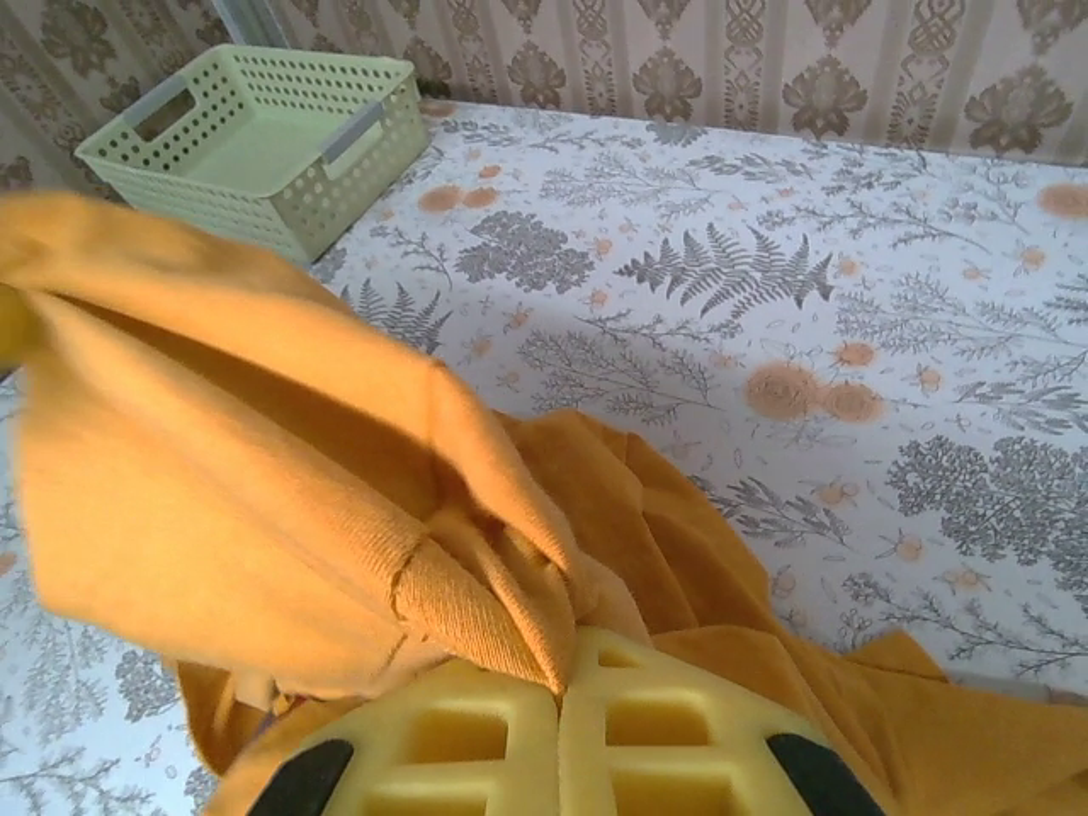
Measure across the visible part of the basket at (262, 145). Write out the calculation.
Physical span ≈ 32.0 cm
Edges: (88, 138), (408, 166)
Span in the image = sqrt((408 - 88)^2 + (166 - 138)^2) = 321 px
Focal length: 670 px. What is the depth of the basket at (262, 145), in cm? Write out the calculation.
Distance from the camera = focal length * physical span / span in the image = 670 * 32.0 / 321 = 66.8 cm
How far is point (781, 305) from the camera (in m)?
0.46
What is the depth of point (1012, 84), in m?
0.49
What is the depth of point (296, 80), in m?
0.71
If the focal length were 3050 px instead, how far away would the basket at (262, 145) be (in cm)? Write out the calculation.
Distance from the camera = focal length * physical span / span in the image = 3050 * 32.0 / 321 = 304.0 cm
